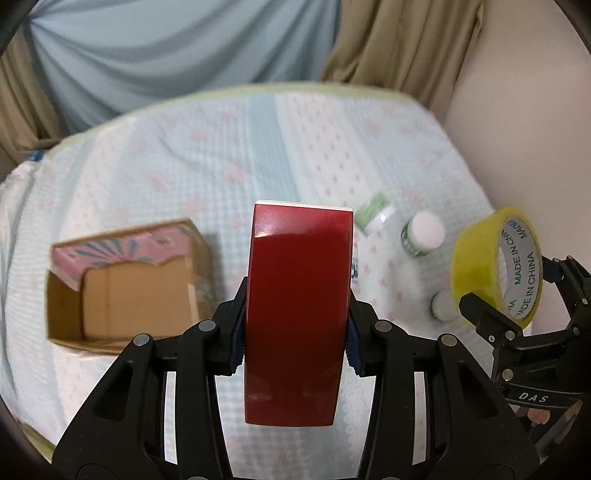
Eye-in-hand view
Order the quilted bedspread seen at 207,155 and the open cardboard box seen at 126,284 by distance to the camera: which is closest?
the open cardboard box
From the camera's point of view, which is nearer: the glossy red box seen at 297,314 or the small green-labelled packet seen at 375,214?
the glossy red box
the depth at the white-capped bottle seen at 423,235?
32.0 centimeters
